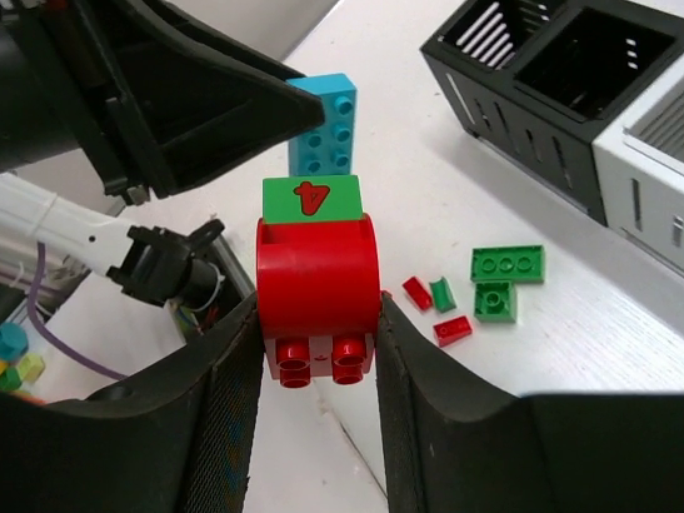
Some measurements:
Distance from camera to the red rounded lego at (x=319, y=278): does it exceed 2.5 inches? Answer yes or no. yes
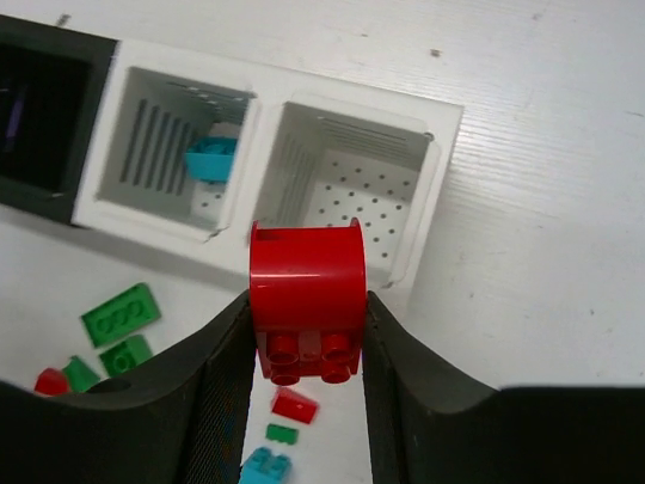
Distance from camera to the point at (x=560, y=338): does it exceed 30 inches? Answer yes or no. no
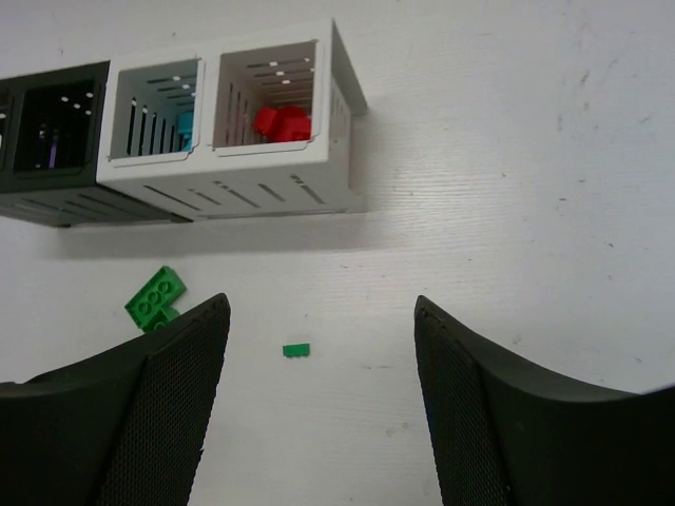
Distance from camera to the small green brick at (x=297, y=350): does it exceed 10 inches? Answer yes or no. yes
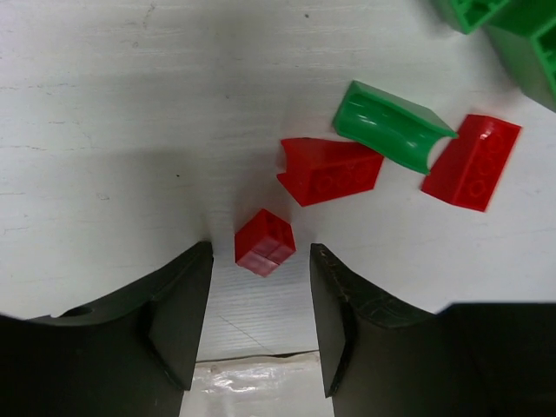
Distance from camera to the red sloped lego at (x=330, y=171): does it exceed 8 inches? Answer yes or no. no
